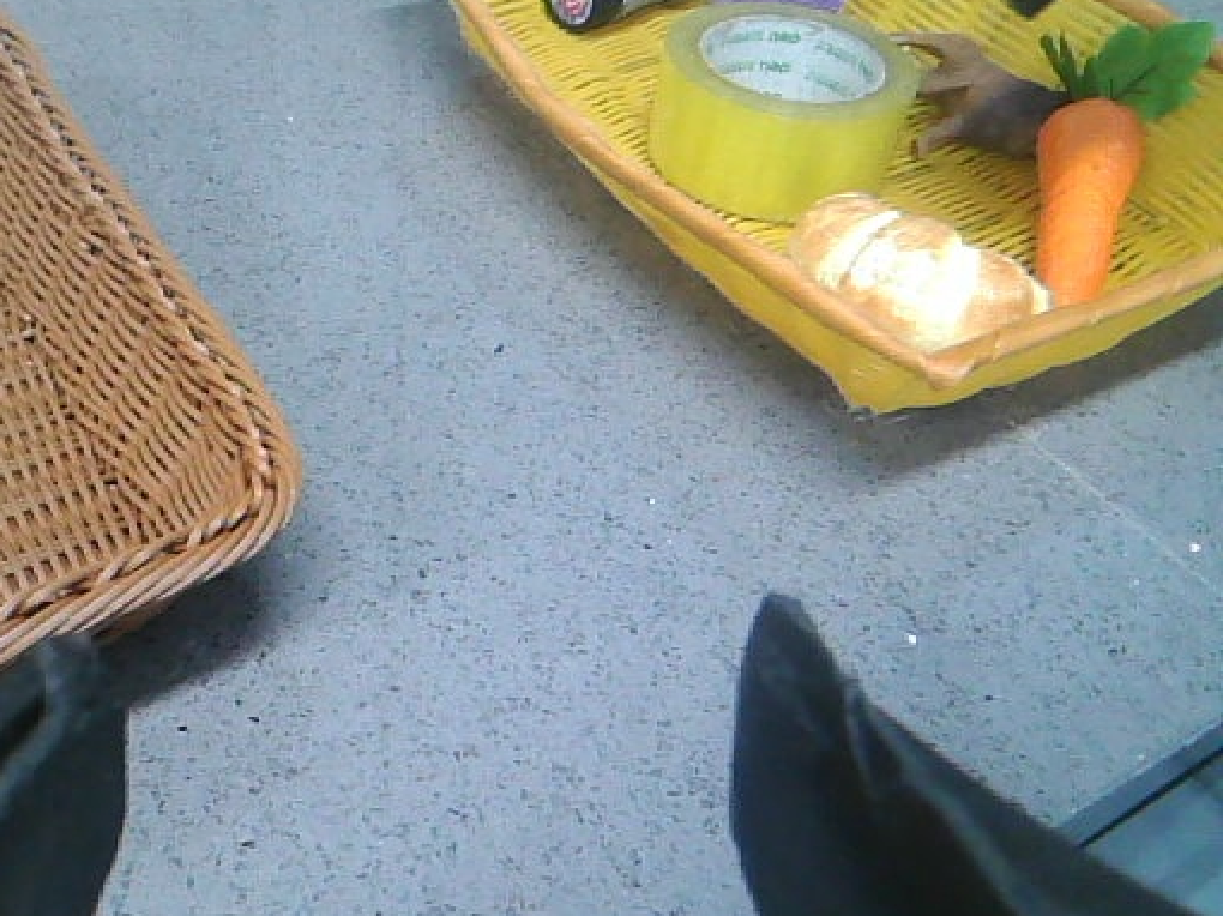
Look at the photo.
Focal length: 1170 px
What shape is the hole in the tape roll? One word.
Round

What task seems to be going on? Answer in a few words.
Moving items between baskets

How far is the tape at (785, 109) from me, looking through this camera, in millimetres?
Around 485 mm.

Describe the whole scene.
A dark two-fingered gripper is over a speckled grey surface, with nothing visible between its fingers. At the upper right is a yellow woven basket holding a roll of tape, a bread roll, a carrot with green leaves and a few other items. Part of a brown woven basket is visible on the left.

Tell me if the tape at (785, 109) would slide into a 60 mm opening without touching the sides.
Nope.

